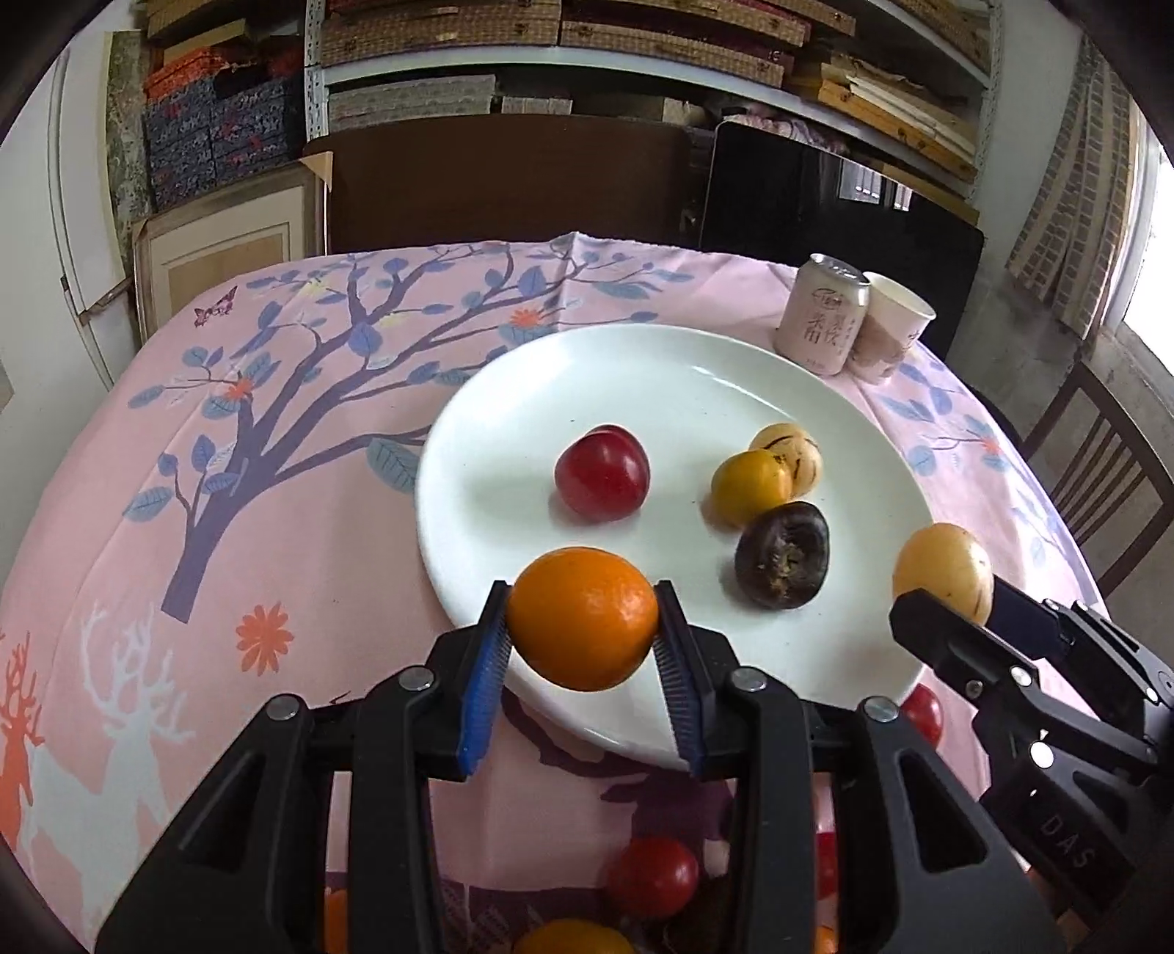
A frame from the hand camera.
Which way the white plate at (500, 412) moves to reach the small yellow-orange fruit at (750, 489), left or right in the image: right.
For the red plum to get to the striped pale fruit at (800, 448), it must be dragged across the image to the right.
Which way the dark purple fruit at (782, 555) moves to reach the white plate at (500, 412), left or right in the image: left.
